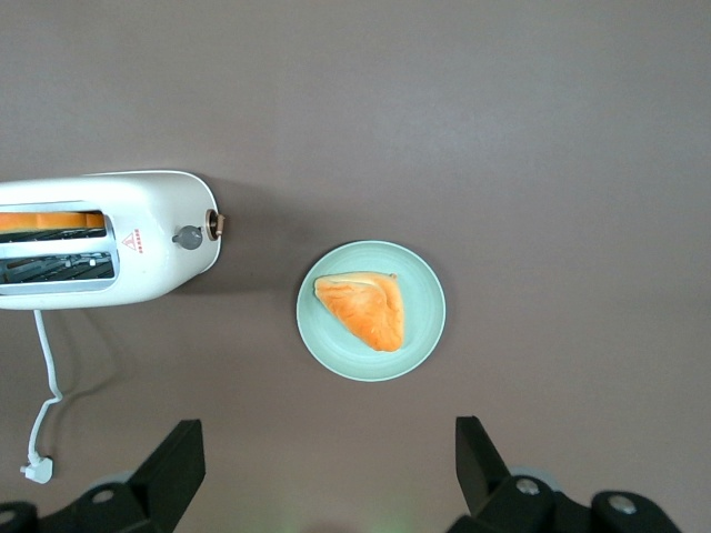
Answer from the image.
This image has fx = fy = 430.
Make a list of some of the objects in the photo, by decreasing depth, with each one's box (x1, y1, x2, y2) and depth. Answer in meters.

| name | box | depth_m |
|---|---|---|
| light green plate | [297, 241, 445, 381] | 0.598 |
| bread slice | [314, 272, 404, 352] | 0.549 |
| white toaster | [0, 171, 223, 310] | 0.415 |
| bread slice | [0, 212, 104, 234] | 0.347 |

